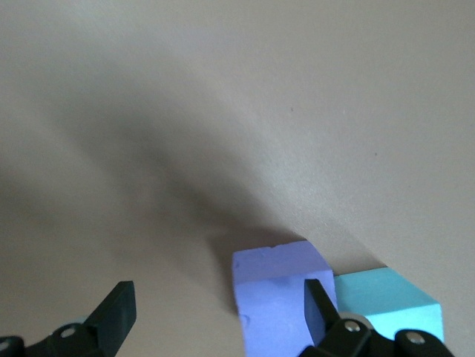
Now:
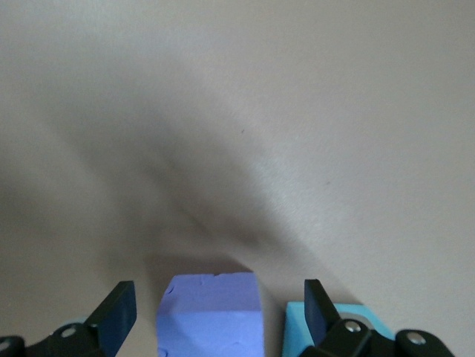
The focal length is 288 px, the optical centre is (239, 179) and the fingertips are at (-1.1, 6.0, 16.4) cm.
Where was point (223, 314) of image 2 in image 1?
[295, 277]
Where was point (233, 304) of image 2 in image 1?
[302, 268]
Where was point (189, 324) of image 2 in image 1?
[265, 290]
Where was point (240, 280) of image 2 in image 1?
[298, 247]
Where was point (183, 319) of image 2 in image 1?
[259, 286]
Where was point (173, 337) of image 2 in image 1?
[252, 303]
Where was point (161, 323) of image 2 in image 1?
[240, 292]
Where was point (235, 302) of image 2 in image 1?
[303, 266]
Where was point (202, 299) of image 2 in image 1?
[271, 268]
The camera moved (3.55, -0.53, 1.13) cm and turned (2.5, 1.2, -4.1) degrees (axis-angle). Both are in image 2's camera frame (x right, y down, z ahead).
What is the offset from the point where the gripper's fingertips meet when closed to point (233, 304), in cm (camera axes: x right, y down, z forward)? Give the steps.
Match in image 1: (302, 268)
Lens distortion: small
Without the rotation = (302, 268) rotated by (-2.5, -1.2, 4.1) degrees = (290, 286)
Disparity in x = 290 - 233 = 57 px
Pixels from centre = 290 - 239 = 51 px
Depth = (focal length * move right - pixels from centre * move ahead) / disparity = (288 * 3.55 - 51 * 1.13) / 57 = (1022.4 - 57.63) / 57 = 964.77 / 57 = 16.9 cm
Right of the camera = (x - centre x) * depth / focal length = (233 - 239) * 16.9 / 288 = -0.4 cm
Down from the camera = (y - centre y) * depth / focal length = (304 - 179) * 16.9 / 288 = 7.3 cm
Offset = (right, down, depth) - fingertips = (-0.4, 7.3, 16.9) - (-1.1, 6.0, 16.4) = (0.7, 1.3, 0.5) cm
Would closing now pinch that exact spot? maybe
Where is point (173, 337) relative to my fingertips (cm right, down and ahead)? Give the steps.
Match in image 1: (252, 303)
Lens distortion: small
Without the rotation = (252, 303) rotated by (-2.5, -1.2, 4.1) degrees = (237, 319)
Disparity in x = 237 - 173 = 64 px
Pixels from centre = 237 - 239 = -2 px
Depth = (focal length * move right - pixels from centre * move ahead) / disparity = (288 * 3.55 - (-2) * 1.13) / 64 = (1022.4 - (-2.26)) / 64 = 1024.66 / 64 = 16.0 cm
Right of the camera = (x - centre x) * depth / focal length = (173 - 239) * 16.0 / 288 = -3.7 cm
Down from the camera = (y - centre y) * depth / focal length = (337 - 179) * 16.0 / 288 = 8.8 cm
Offset = (right, down, depth) - fingertips = (-3.7, 8.8, 16.0) - (-1.1, 6.0, 16.4) = (-2.6, 2.8, -0.4) cm
Would closing now pinch that exact spot? no
